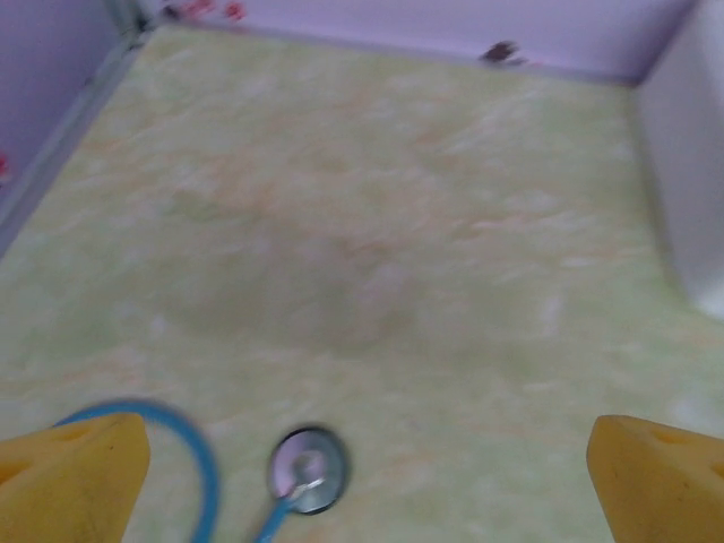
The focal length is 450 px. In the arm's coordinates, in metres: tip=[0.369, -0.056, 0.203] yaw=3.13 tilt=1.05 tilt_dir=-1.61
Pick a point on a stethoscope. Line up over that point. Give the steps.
Stethoscope: pixel (307, 470)
Where the gripper would land: (351, 489)
Error right in the image ≈ -0.025 m
Error up in the image ≈ 0.009 m
Image right, in the arm's axes = (cos(yaw), sin(yaw)) = (cos(3.13), sin(3.13)) = (-1.000, 0.012)
Image up, in the arm's axes = (-sin(yaw), cos(yaw)) = (-0.012, -1.000)
Move = error right · image right + error up · image up = -0.025 · (-1.000, 0.012) + 0.009 · (-0.012, -1.000) = (0.025, -0.009) m
New position = tip + move = (0.369, -0.056) + (0.025, -0.009) = (0.394, -0.065) m
Distance to move = √(0.025² + (-0.009)²) = 0.027 m
Lined up before moving (within 0.02 m)? 0.027 ≥ 0.02, so no
